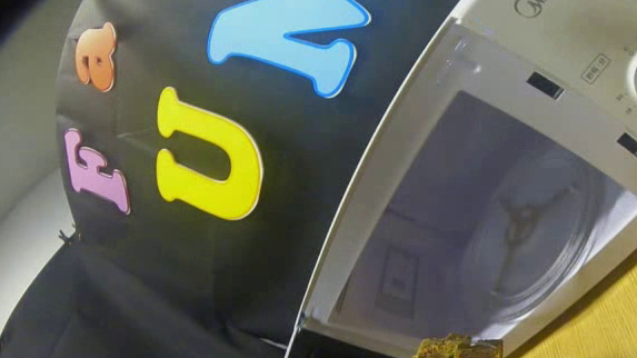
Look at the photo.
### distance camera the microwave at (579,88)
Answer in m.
roughly 0.141 meters

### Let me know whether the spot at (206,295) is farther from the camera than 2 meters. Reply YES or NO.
NO

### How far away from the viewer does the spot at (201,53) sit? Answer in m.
roughly 0.635 meters

